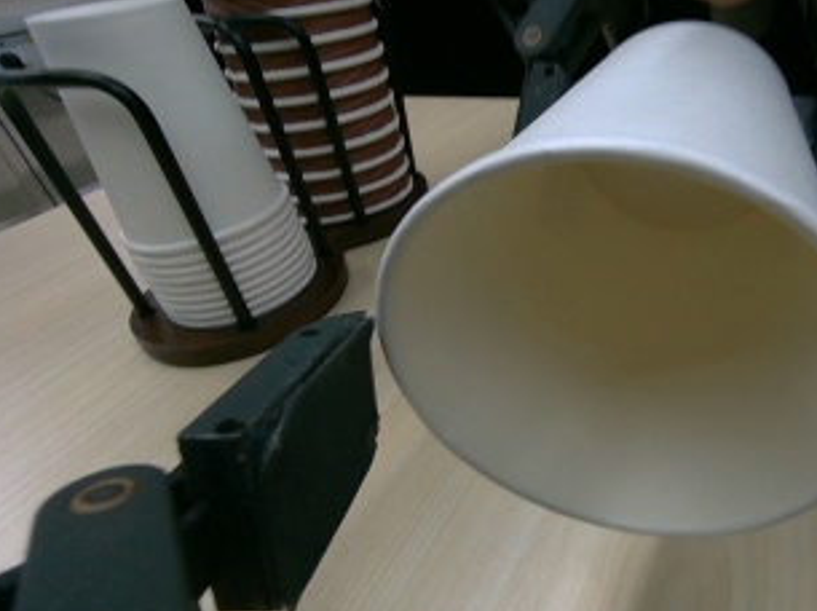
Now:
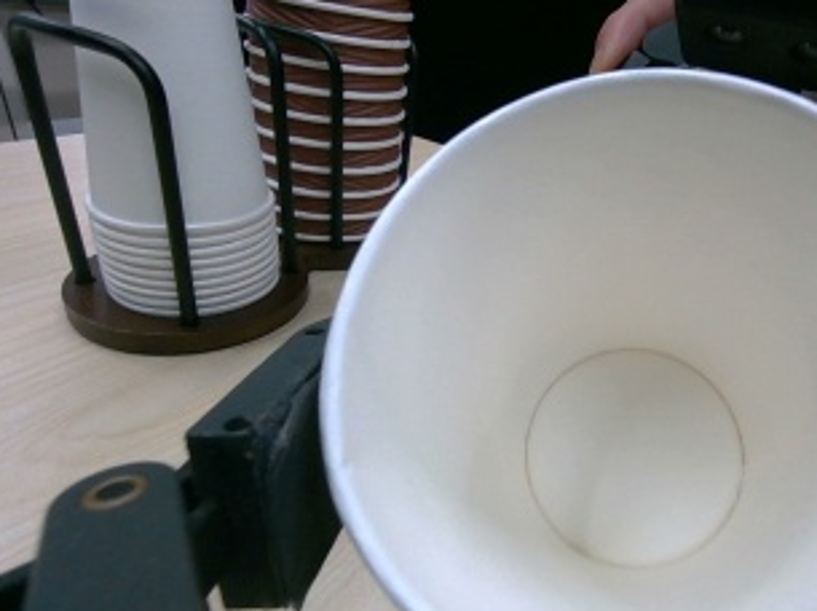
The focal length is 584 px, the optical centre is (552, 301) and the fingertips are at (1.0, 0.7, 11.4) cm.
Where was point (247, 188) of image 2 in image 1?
[259, 185]
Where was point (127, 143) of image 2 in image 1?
[135, 170]
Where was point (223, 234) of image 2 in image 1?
[250, 234]
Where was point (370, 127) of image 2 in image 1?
[358, 93]
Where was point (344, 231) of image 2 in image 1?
[364, 204]
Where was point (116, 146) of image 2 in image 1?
[127, 177]
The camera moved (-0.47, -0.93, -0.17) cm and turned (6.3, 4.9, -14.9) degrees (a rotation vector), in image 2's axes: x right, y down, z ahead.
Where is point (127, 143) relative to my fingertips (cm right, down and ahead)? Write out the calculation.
In image 1: (135, 170)
Lens distortion: small
Corrected for the turn = (135, 170) rotated by (-6.3, -4.9, 14.9) degrees = (111, 117)
Disparity in y = 117 - 143 = -26 px
Pixels from centre = 117 - 301 = -184 px
Depth = (focal length × move down - pixels from centre × move ahead) / disparity = (584 × (-0.93) - (-184) × (-0.17)) / (-26) = (-543.12 - 31.28) / (-26) = -574.4 / (-26) = 22.1 cm
Right of the camera ≈ -16.3 cm
Down from the camera ≈ -6.0 cm
Offset = (right, down, depth) - fingertips = (-16.3, -6.0, 22.1) - (1.0, 0.7, 11.4) = (-17.3, -6.7, 10.7) cm
If I closed now, would that point be between the fingertips? no
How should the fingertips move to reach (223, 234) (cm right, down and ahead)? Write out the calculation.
In image 1: (250, 234)
Lens distortion: small
Corrected for the turn = (250, 234) rotated by (-6.3, -4.9, 14.9) degrees = (210, 212)
Disparity in y = 212 - 234 = -22 px
Pixels from centre = 212 - 301 = -89 px
Depth = (focal length × move down - pixels from centre × move ahead) / disparity = (584 × (-0.93) - (-89) × (-0.17)) / (-22) = (-543.12 - 15.13) / (-22) = -558.25 / (-22) = 25.4 cm
Right of the camera = (x - centre x) × depth / focal length = (223 - 552) × 25.4 / 584 = -14.3 cm
Down from the camera = (y - centre y) × depth / focal length = (234 - 301) × 25.4 / 584 = -2.9 cm
Offset = (right, down, depth) - fingertips = (-14.3, -2.9, 25.4) - (1.0, 0.7, 11.4) = (-15.3, -3.6, 14.0) cm
If I closed now, would that point be between the fingertips? no
